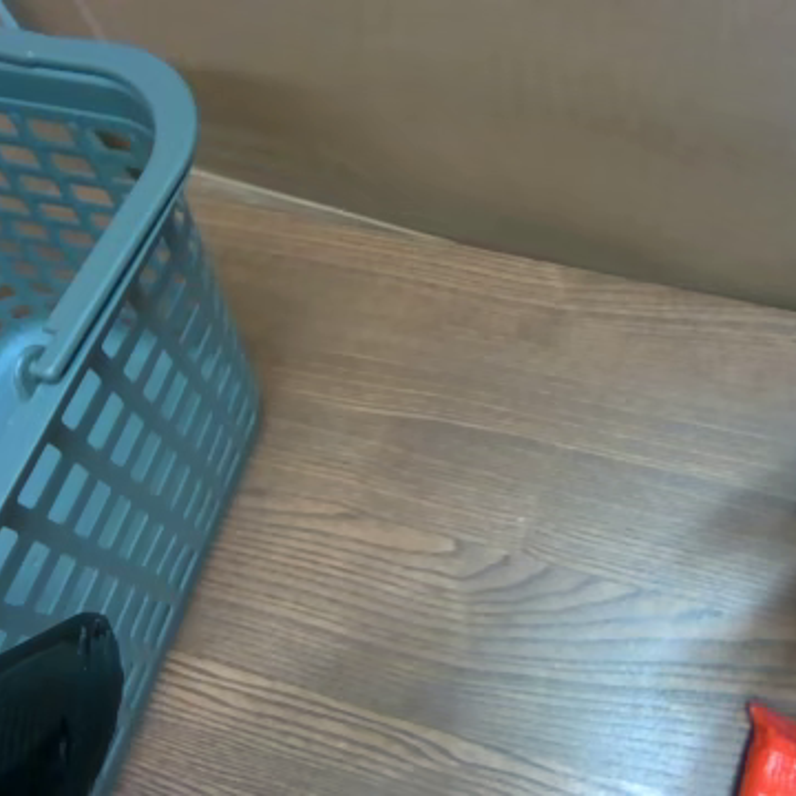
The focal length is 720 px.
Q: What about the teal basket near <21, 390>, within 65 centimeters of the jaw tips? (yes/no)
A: Yes.
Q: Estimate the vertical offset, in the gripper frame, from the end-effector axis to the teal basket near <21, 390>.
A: Down: 4.8 centimeters.
